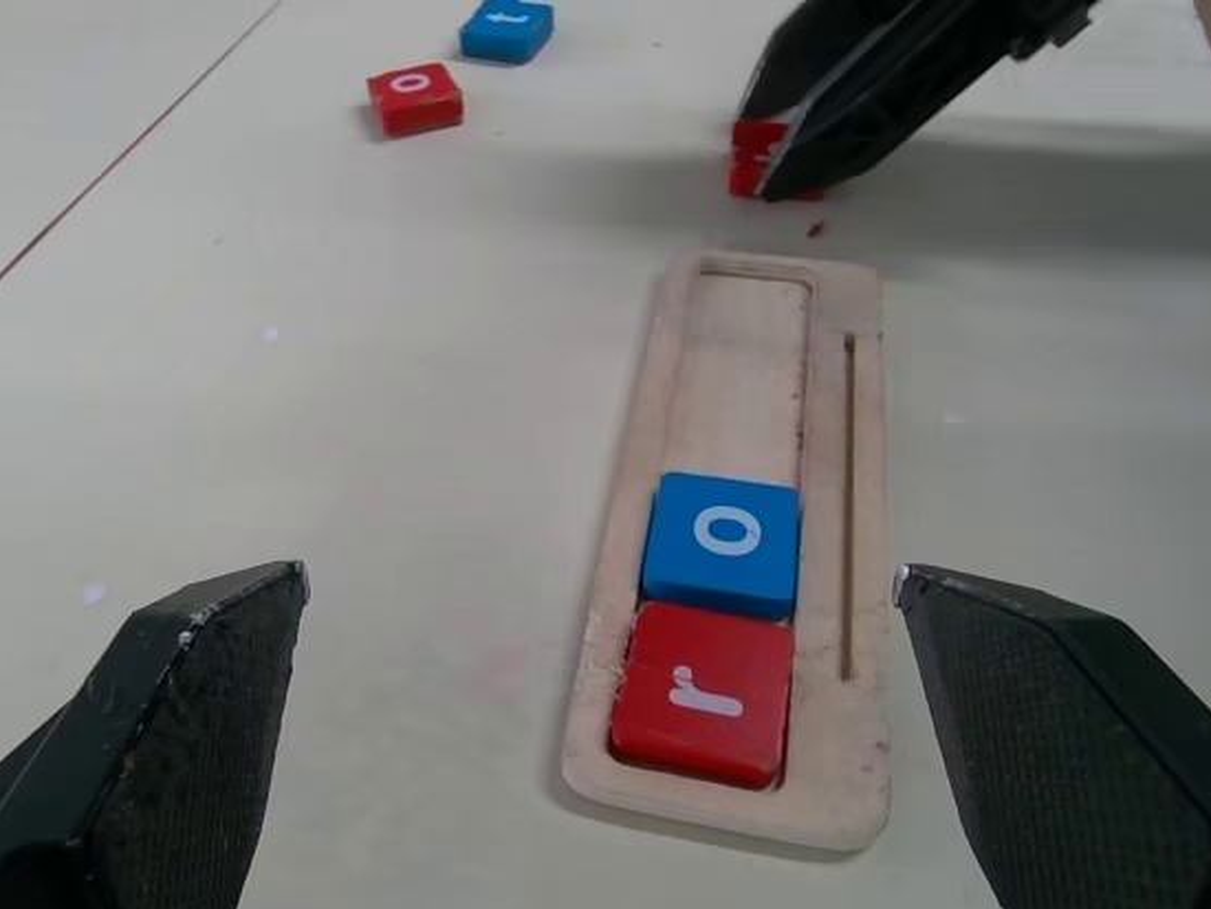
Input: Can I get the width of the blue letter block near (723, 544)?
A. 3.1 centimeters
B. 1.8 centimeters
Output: A. 3.1 centimeters
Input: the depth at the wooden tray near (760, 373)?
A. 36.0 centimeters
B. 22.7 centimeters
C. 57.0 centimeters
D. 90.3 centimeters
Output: B. 22.7 centimeters
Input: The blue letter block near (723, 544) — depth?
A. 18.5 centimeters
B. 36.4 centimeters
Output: A. 18.5 centimeters
